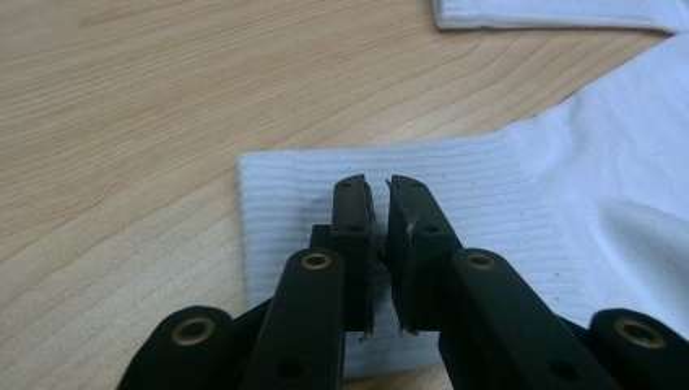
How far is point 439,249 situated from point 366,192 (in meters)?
0.027

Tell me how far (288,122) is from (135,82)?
0.216 feet

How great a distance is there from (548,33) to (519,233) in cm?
10.9

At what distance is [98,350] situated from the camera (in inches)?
3.83

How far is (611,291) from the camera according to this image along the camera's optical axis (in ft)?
0.349

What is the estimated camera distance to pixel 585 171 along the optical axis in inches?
4.93

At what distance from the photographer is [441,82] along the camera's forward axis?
0.484 ft

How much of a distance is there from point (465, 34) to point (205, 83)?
117mm

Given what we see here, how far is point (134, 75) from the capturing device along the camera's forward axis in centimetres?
14.3

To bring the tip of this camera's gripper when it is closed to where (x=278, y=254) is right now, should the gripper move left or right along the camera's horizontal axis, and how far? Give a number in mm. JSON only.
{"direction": "left", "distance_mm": 30}

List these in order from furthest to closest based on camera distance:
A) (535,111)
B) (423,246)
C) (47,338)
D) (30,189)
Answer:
(535,111), (30,189), (47,338), (423,246)

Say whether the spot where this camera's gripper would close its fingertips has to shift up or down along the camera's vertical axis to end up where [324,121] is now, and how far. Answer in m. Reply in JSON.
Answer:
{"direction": "up", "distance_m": 0.036}

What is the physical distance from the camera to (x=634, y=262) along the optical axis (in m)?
0.111

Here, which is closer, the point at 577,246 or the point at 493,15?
the point at 577,246

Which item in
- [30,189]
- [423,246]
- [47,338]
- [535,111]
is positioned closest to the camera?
[423,246]

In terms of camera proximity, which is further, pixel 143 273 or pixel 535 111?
pixel 535 111

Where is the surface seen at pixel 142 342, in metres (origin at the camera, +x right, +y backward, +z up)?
(-0.057, -0.099, -0.041)

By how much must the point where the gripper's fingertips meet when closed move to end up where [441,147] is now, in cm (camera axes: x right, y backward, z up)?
(2.6, -1.5, 2.5)

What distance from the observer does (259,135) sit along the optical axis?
0.433ft

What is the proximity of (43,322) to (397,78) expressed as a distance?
146 mm

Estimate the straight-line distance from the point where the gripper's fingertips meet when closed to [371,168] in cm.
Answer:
1.9

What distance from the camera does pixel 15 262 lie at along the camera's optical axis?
0.107m

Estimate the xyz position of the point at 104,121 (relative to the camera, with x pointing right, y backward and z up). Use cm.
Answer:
(-9.1, -13.2, 2.8)

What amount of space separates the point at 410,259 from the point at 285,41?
0.398 ft

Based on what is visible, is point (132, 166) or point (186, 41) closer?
point (132, 166)

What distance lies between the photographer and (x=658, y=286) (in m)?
0.108

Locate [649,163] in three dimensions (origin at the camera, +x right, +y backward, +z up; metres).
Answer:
(0.112, -0.128, 0.012)
